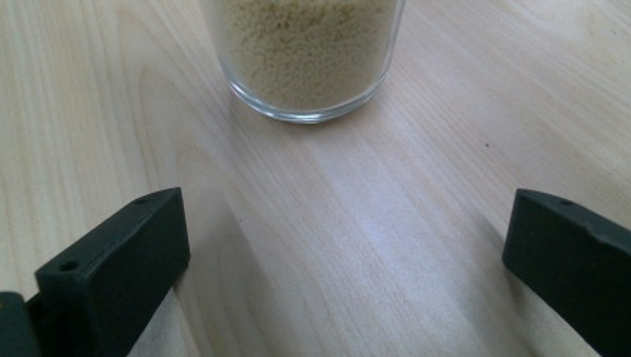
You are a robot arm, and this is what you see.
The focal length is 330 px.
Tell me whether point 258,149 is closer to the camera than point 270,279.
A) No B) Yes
A
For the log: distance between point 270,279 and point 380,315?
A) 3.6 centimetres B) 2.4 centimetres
A
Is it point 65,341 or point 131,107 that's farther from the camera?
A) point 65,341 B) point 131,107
B
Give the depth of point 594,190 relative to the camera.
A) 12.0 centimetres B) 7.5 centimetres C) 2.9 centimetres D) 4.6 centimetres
A
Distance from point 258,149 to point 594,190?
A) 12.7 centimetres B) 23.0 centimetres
A
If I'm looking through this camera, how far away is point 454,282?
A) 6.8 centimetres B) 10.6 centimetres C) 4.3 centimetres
B
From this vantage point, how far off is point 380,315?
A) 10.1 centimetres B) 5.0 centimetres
A
